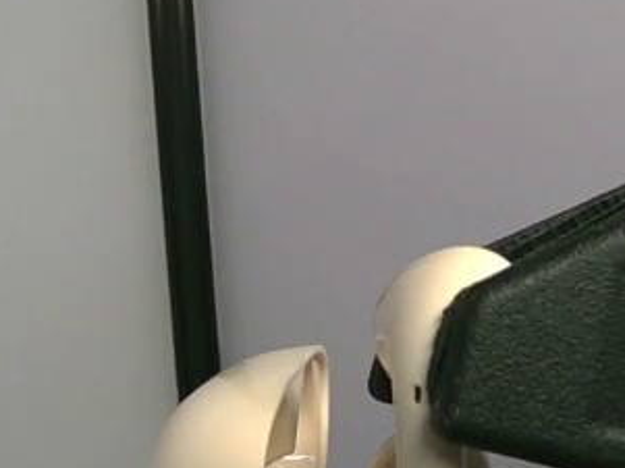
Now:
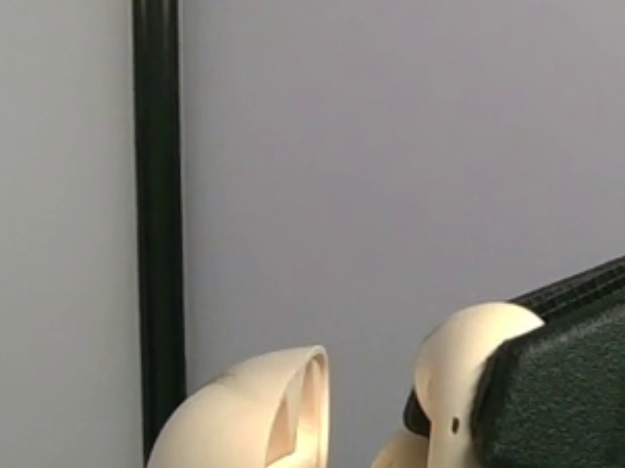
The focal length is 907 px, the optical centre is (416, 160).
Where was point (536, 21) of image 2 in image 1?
out of view
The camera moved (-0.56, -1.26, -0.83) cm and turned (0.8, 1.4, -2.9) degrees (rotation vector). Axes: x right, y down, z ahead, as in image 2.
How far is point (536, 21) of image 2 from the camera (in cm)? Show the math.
Match in image 1: out of view, so can't triangulate
Depth ≈ 64.8 cm
